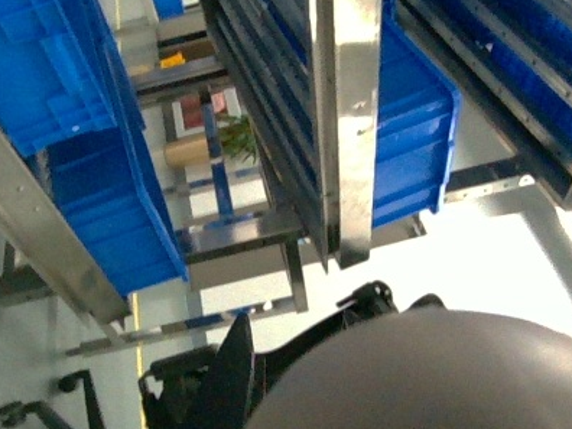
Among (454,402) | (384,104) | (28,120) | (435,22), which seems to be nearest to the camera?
(454,402)

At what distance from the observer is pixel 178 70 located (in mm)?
1769

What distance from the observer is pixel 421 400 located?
79 mm

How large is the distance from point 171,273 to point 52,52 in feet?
2.01

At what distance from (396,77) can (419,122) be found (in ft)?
0.29

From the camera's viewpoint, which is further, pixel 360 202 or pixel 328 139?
pixel 360 202

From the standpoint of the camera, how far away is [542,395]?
0.254 feet

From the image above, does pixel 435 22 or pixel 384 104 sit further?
pixel 435 22

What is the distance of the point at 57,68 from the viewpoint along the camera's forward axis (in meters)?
0.79

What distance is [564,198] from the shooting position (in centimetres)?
130.6

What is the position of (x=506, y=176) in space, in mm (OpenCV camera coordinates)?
(533, -93, 1454)

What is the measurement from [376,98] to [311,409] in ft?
2.81

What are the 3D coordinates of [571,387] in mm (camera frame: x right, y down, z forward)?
(37, 22, 79)

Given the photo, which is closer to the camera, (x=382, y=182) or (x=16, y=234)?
(x=16, y=234)

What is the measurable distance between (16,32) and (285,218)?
0.87 meters

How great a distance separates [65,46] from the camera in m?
0.77

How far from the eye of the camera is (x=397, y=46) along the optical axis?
107.8cm

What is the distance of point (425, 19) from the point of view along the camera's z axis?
1.71 m

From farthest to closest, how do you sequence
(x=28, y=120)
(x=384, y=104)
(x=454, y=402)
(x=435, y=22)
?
(x=435, y=22), (x=384, y=104), (x=28, y=120), (x=454, y=402)

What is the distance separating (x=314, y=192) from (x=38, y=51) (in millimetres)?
620

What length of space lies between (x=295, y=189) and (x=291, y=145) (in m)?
0.12

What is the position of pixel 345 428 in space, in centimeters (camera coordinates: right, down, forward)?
(0.8, 2.9, 7.9)

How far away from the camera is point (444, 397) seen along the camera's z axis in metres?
0.08
